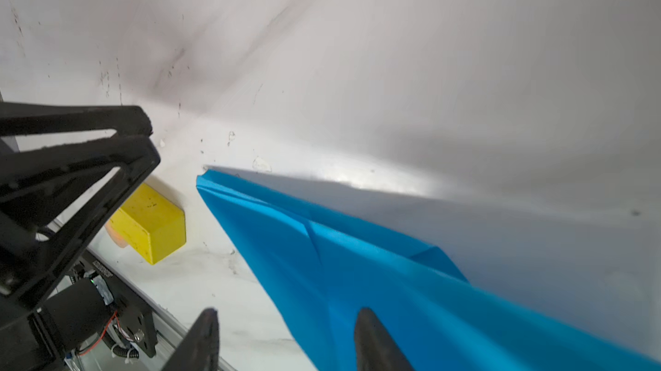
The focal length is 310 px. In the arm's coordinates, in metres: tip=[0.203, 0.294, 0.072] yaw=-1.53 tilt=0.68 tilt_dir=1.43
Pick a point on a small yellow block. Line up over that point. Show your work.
Small yellow block: pixel (145, 221)
Going straight down, the gripper lands at: (348, 249)
Offset right in the picture: about -0.148 m
Offset up in the picture: about -0.040 m (as if seen from straight overhead; perspective puts the point's pixel above the landing spot)
Picture right, in the arm's axes = (cos(yaw), sin(yaw)) = (cos(-1.53), sin(-1.53)) = (0.041, -0.999)
Picture up, in the arm's axes = (-sin(yaw), cos(yaw)) = (0.999, 0.041)
Move = offset right * picture right + offset up * picture up = -0.148 * (0.041, -0.999) + (-0.040) * (0.999, 0.041) = (-0.046, 0.146) m
Goal = tip + move = (0.203, 0.294) + (-0.046, 0.146) = (0.157, 0.440) m
Distance to move = sqrt((-0.046)^2 + 0.146^2) = 0.153 m
Lined up already (within 0.02 m)? 0.153 >= 0.02, so no
